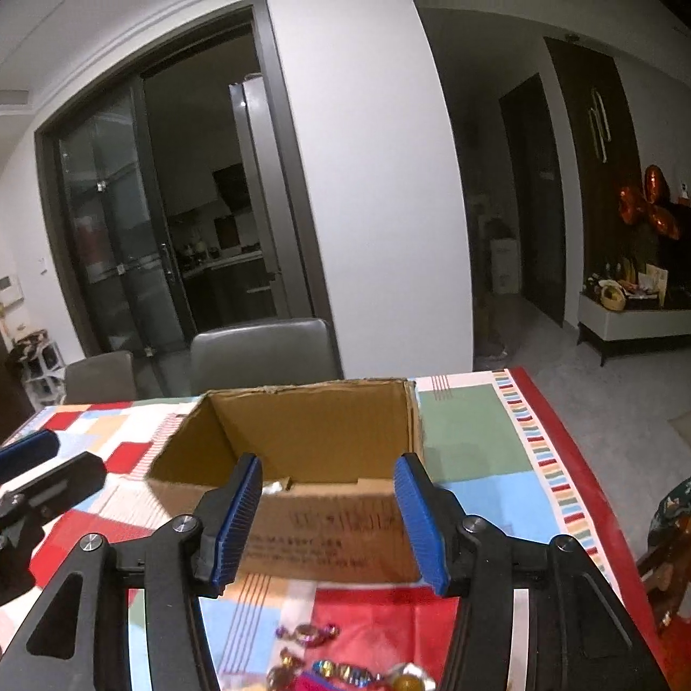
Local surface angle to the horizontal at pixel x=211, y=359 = 61 degrees
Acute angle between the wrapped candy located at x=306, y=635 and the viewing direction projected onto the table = 89 degrees
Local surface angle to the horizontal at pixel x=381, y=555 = 89 degrees
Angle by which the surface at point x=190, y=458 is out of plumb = 1 degree
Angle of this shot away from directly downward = 66 degrees
